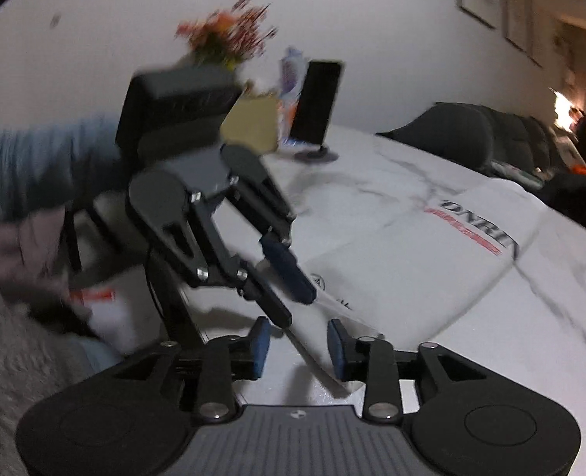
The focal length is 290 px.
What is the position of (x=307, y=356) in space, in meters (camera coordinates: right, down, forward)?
(0.010, 0.083, 0.191)

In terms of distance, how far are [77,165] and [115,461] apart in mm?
305

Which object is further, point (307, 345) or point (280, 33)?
point (280, 33)

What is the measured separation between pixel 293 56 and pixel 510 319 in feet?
1.946

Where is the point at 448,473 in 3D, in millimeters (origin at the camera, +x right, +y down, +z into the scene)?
(26, 38, 30)

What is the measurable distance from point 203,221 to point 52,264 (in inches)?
27.74

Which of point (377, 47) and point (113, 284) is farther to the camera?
point (377, 47)

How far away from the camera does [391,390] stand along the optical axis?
0.203ft

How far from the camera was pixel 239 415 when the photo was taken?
0.171 ft

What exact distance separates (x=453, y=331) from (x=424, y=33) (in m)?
1.496

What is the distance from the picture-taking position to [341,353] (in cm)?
9.7

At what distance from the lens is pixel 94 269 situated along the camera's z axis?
0.759 metres

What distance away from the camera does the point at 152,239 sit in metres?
0.173

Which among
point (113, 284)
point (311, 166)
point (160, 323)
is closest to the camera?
point (311, 166)

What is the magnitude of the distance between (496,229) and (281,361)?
27.6 centimetres

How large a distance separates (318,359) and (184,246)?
118 mm

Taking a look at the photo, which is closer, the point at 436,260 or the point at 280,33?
the point at 436,260

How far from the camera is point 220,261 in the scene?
0.189m

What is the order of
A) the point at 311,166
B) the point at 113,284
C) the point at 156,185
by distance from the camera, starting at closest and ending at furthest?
the point at 156,185 < the point at 311,166 < the point at 113,284

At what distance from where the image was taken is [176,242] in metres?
0.181

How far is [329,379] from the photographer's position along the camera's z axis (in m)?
0.174

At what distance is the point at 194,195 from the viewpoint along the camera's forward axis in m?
0.201

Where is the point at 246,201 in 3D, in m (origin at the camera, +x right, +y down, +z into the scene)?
(-0.038, -0.030, 0.233)
